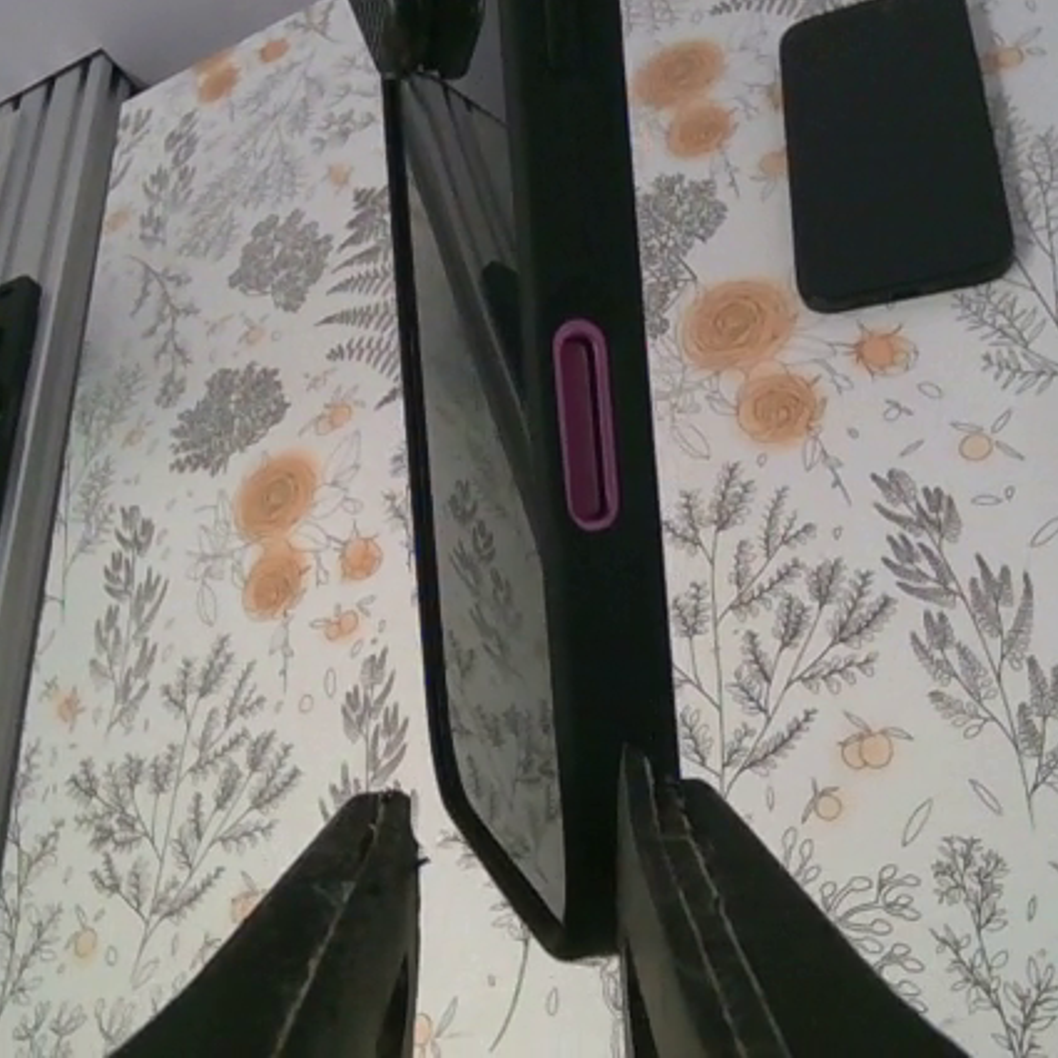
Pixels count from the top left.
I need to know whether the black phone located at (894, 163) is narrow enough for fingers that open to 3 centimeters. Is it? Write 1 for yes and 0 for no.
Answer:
0
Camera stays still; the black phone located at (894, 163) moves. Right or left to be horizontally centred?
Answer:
left
